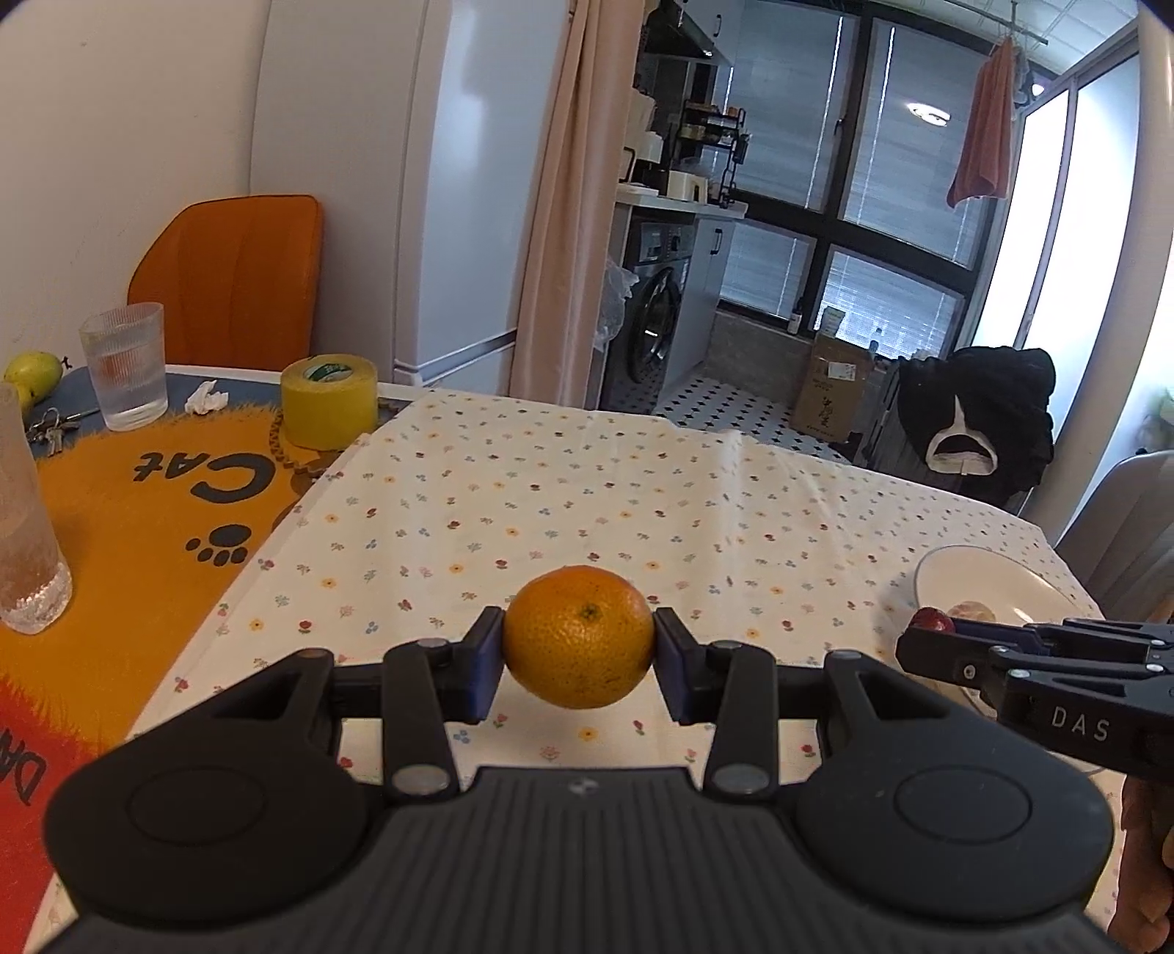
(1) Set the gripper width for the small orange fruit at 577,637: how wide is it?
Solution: 1.5 in
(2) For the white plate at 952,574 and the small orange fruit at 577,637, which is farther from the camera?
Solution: The white plate
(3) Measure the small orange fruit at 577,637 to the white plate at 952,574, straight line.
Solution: 13.0 in
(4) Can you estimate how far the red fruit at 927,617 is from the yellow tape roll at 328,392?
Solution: 15.5 in
